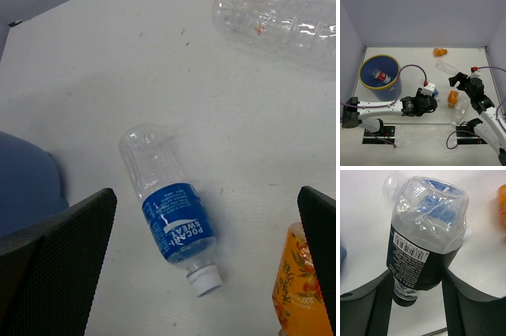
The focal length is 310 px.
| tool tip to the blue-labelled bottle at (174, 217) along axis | 7.1 centimetres |
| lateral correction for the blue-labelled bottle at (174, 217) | left |
